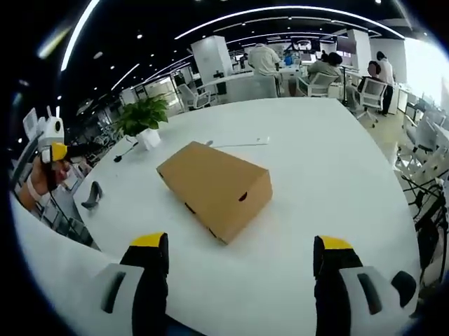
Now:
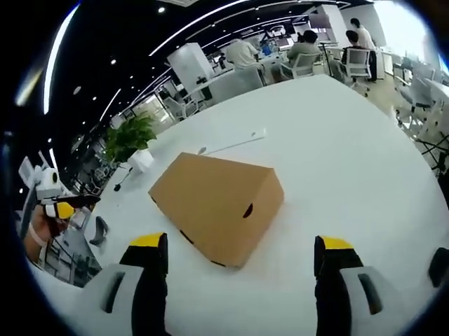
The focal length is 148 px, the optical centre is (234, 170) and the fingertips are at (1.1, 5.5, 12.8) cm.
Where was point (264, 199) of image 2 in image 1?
[257, 191]
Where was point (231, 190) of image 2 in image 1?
[232, 180]
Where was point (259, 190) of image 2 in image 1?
[254, 183]
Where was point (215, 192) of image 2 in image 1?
[219, 178]
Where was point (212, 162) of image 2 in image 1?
[218, 154]
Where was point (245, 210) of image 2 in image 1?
[241, 195]
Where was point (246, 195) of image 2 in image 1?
[243, 185]
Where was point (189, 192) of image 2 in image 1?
[196, 174]
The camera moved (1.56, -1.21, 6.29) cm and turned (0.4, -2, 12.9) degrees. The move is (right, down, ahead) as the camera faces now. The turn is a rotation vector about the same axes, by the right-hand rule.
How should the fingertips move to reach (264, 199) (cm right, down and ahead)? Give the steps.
Same point in image 1: (257, 191)
Lens distortion: small
Corrected for the turn = (257, 191) rotated by (-0.4, 2, -12.9) degrees = (267, 186)
Parallax in y = 186 − 199 = -13 px
Pixels from centre = 186 − 170 = 16 px
Depth = (focal length × move down − pixels from centre × move ahead) ÷ parallax = (148 × (-1.21) − 16 × 6.29) ÷ (-13) = (-179.08 − 100.64) ÷ (-13) = -279.72 ÷ (-13) = 21.5 cm
Right of the camera = (x − centre x) × depth ÷ focal length = (264 − 234) × 21.5 ÷ 148 = 4.4 cm
Down from the camera = (y − centre y) × depth ÷ focal length = (199 − 170) × 21.5 ÷ 148 = 4.2 cm
Offset = (right, down, depth) − fingertips = (4.4, 4.2, 21.5) − (1.1, 5.5, 12.8) = (3.3, -1.3, 8.7) cm
Between the fingers? no
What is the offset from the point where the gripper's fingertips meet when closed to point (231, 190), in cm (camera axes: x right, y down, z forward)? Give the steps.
Same point in image 1: (232, 180)
Lens distortion: small
Corrected for the turn = (232, 180) rotated by (-0.4, 2, -12.9) degrees = (240, 181)
Parallax in x = 240 − 231 = 9 px, too small to triangulate
Estimated depth ≈ 22.3 cm
Right of the camera = (x − centre x) × depth ÷ focal length = (231 − 234) × 22.3 ÷ 148 = -0.5 cm
Down from the camera = (y − centre y) × depth ÷ focal length = (190 − 170) × 22.3 ÷ 148 = 3.0 cm
Offset = (right, down, depth) − fingertips = (-0.5, 3.0, 22.3) − (1.1, 5.5, 12.8) = (-1.6, -2.5, 9.5) cm
Between the fingers? no
